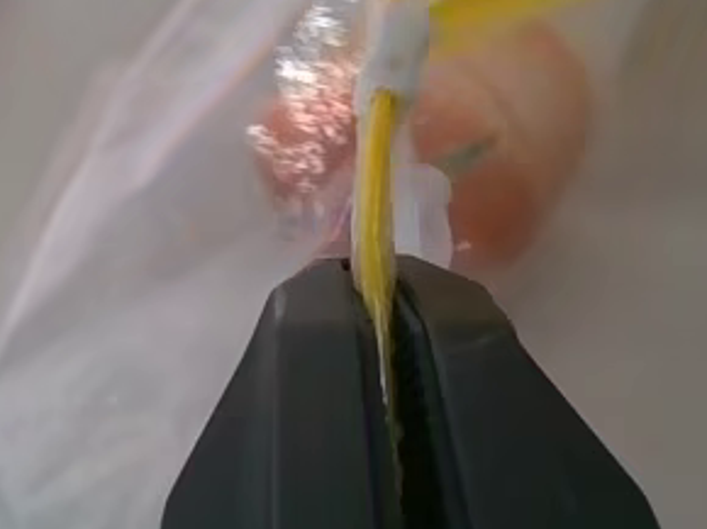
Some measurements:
How far into the scene is pixel (354, 420), counting from the camera, in inches? Leave out the unit.

2.7

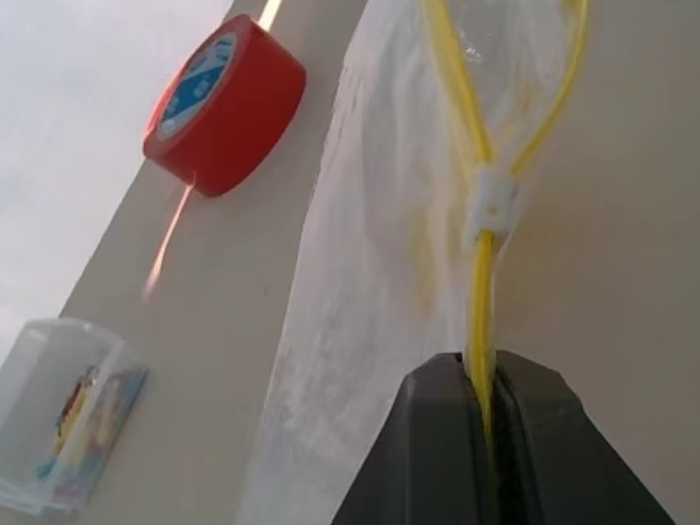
How far into the scene is pixel (41, 41), counting from the camera, in inches? Leave out the unit.

28.5

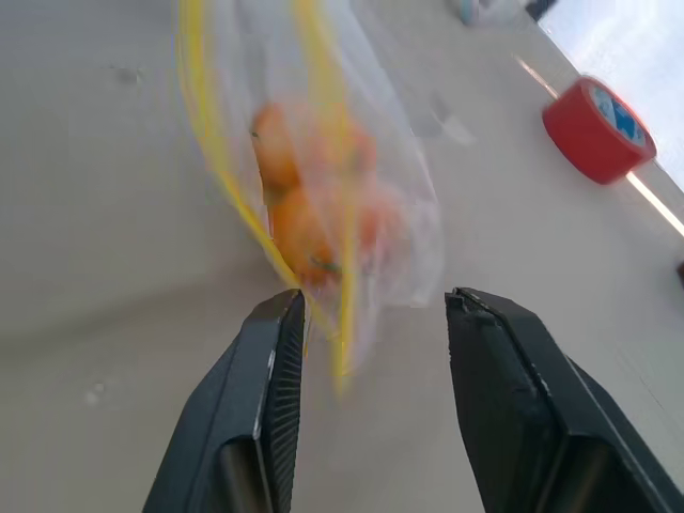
How far into the scene is pixel (491, 371), counting from the camera, in inches? Leave out the unit.

2.8

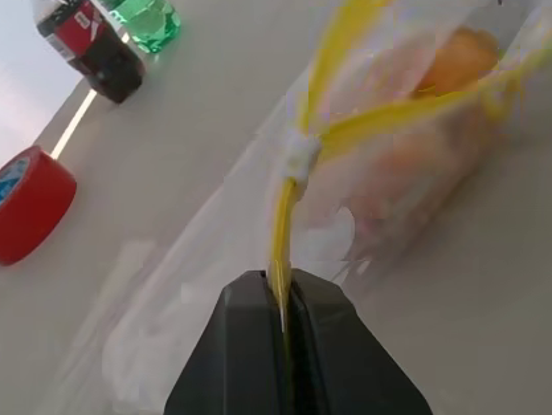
How far into the scene is pixel (52, 188), counting from the camera, in inches? Leave out the unit.

17.3

